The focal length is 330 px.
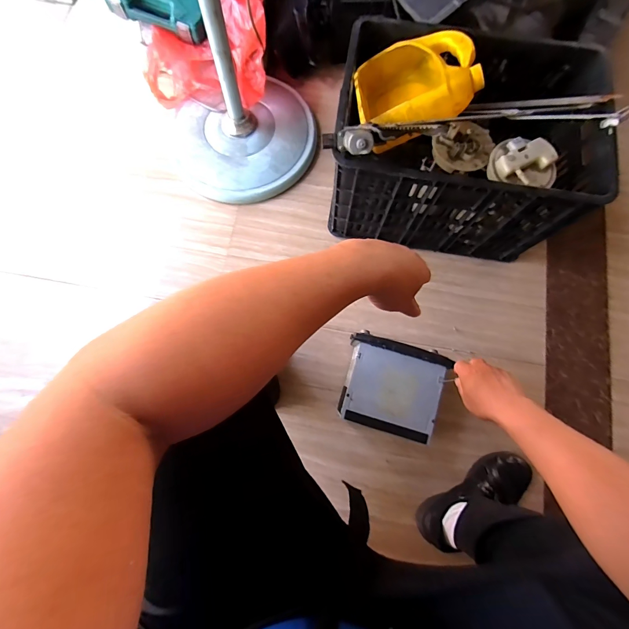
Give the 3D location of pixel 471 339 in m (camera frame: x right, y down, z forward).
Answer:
(0.381, 0.060, 0.794)

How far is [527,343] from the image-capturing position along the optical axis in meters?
0.791

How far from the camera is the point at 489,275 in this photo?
819 millimetres

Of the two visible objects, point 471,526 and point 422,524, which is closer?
point 471,526

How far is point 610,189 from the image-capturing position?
56.1 cm

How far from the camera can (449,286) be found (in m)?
0.812

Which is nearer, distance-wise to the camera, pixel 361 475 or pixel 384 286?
pixel 384 286

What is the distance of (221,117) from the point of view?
871 mm

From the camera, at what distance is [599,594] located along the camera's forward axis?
0.311m

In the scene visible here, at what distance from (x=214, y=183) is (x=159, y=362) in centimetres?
79.4

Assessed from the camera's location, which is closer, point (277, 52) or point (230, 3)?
point (230, 3)

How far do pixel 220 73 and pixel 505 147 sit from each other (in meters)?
0.609

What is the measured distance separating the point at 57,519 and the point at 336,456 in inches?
25.26

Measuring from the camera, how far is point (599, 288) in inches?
32.57

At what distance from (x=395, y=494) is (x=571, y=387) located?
487mm

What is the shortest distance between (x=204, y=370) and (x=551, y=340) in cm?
88.6

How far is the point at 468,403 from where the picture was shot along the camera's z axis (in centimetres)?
50.9

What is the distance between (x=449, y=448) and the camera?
2.373ft

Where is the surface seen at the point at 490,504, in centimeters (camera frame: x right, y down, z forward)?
(31.9, 34.3, 59.2)

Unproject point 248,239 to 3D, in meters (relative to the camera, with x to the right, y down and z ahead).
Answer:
(-0.171, -0.193, 0.844)

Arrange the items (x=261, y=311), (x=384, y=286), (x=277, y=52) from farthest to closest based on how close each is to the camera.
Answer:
(x=277, y=52) → (x=384, y=286) → (x=261, y=311)

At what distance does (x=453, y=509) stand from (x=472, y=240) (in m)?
0.580

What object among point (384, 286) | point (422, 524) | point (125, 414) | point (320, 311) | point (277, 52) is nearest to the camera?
point (125, 414)
